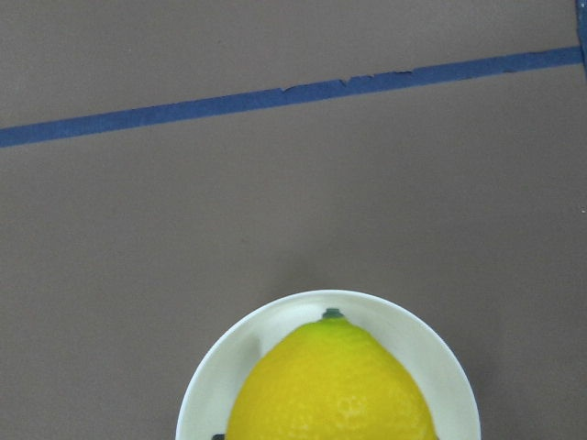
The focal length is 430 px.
Would pixel (405, 419) be farther from the viewpoint than pixel (238, 298)? no
Guess how far pixel (491, 126) is from the lens. Answer in a sentence. The camera depth at pixel (491, 126) is 22 cm.
Say the depth of pixel (525, 160). Answer in a sentence. From where the picture was taken, pixel (525, 160) is about 22 cm away.
Checking: how far is pixel (329, 131) from my camera right now? Answer in a sentence. Pixel (329, 131) appears at a camera distance of 22 cm.
From this vantage point, how far off is pixel (431, 129)? Answer in a sentence. In camera coordinates, pixel (431, 129) has a depth of 22 cm.
How far into the scene is pixel (55, 240), counting from the camera? Answer in a sentence. The photo places pixel (55, 240) at a depth of 21 cm.
Now find how far pixel (525, 160) is from pixel (55, 240). Answer in a sentence. The straight-line distance between pixel (55, 240) and pixel (525, 160) is 24 cm.
